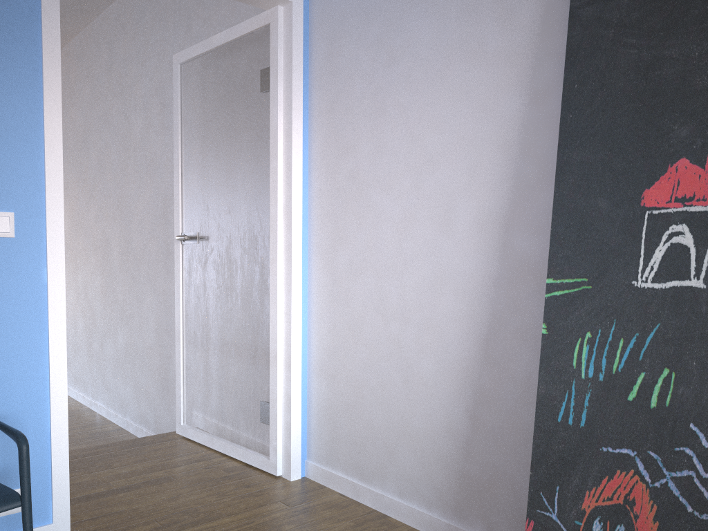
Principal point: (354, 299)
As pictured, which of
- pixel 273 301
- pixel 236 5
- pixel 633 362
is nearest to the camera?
pixel 633 362

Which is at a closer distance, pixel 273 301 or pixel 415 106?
pixel 415 106

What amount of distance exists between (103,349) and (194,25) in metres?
2.63

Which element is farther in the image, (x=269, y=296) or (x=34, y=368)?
(x=269, y=296)

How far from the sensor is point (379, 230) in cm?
236

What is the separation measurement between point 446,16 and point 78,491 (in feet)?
7.72

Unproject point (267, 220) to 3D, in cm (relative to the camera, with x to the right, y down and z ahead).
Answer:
(-39, -35, 275)

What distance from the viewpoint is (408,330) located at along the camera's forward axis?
7.41 ft

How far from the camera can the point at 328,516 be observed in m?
2.35

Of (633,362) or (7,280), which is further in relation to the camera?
(7,280)

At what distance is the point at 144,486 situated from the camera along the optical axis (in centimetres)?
264

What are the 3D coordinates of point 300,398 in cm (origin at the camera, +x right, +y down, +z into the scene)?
(-24, 44, 273)

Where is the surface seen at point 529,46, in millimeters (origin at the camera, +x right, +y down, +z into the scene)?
(525, -756, 1833)

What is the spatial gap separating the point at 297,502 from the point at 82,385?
139 inches

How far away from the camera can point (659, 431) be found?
141cm

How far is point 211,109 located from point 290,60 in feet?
2.03

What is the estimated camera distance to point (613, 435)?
149cm

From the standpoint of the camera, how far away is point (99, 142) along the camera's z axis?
475 centimetres

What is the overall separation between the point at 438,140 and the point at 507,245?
1.54ft

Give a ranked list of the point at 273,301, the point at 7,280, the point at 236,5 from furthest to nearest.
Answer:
1. the point at 236,5
2. the point at 273,301
3. the point at 7,280

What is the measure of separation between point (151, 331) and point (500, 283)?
2850 millimetres

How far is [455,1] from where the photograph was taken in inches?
80.3

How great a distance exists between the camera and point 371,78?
7.77 feet
